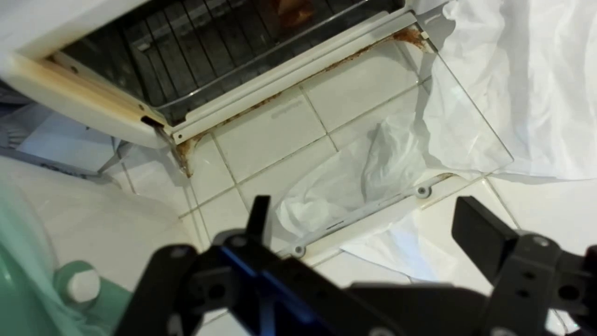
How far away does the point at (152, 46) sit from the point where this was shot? Approximately 34 cm.
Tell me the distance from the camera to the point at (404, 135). Depth: 33 cm.
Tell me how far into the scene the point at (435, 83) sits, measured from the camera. The point at (435, 83) sits about 34 cm away.
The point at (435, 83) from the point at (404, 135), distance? That's roughly 6 cm.
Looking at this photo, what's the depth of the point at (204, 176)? Close to 38 cm.
